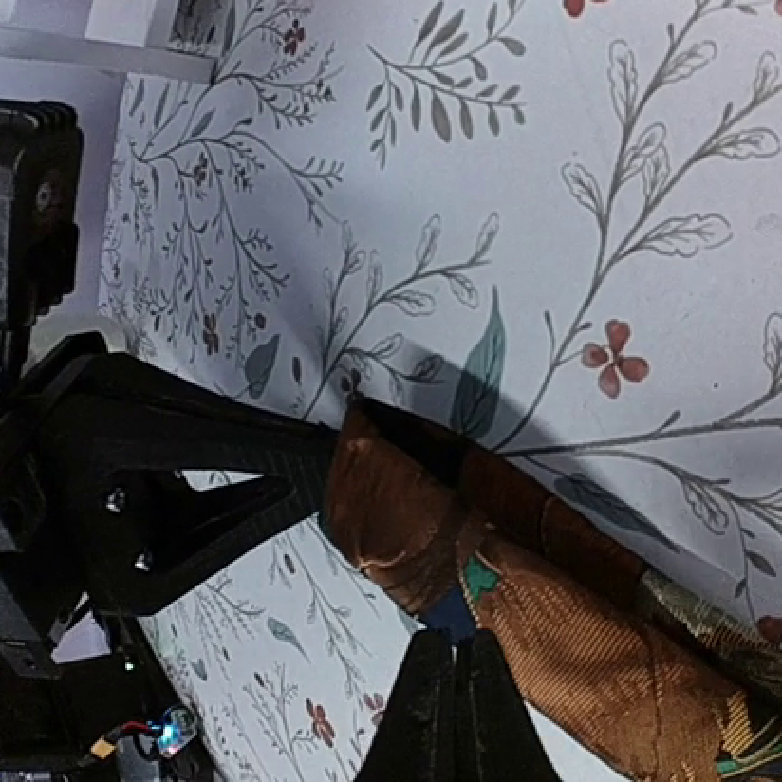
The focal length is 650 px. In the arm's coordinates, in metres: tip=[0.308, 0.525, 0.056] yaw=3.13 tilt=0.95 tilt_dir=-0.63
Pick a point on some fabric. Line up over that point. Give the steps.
Fabric: at (615, 653)
Going straight down, the gripper lands at: (545, 616)
Gap right in the image ≈ 0.013 m
Gap up in the image ≈ -0.005 m
Image right, in the arm's axes = (cos(yaw), sin(yaw)) = (cos(3.13), sin(3.13)) = (-1.000, 0.012)
Image up, in the arm's axes = (-sin(yaw), cos(yaw)) = (-0.012, -1.000)
Move = gap right × image right + gap up × image up = 0.013 × (-1.000, 0.012) + (-0.005) × (-0.012, -1.000) = (-0.013, 0.005) m
Goal = tip + move = (0.308, 0.525) + (-0.013, 0.005) = (0.295, 0.530) m
Length of the move = √((-0.013)² + 0.005²) = 0.014 m
Lined up to begin with (within 0.02 m)? 0.014 < 0.02, so yes
